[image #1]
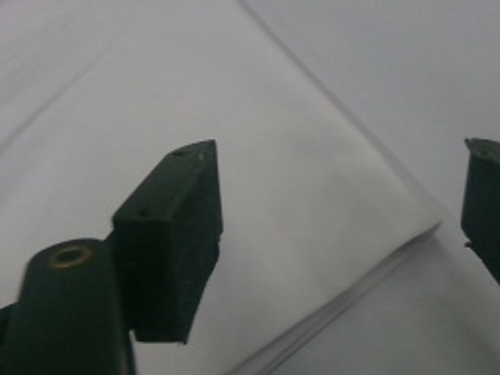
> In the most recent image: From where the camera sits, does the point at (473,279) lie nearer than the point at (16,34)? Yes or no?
yes
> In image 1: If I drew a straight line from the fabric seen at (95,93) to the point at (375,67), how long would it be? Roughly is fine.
10 cm
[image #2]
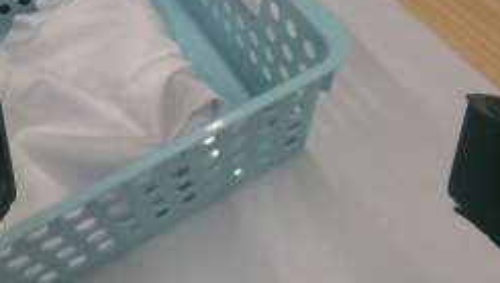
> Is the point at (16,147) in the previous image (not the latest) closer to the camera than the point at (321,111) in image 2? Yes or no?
yes
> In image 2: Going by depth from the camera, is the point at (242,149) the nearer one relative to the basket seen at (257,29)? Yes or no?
yes
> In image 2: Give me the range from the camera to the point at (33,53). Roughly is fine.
28 cm
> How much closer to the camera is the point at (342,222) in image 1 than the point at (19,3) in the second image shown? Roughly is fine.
16 cm
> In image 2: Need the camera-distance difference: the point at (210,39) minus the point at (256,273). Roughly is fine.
8 cm
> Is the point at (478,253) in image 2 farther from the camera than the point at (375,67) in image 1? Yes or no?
yes
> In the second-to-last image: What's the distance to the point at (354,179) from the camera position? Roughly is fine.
13 cm
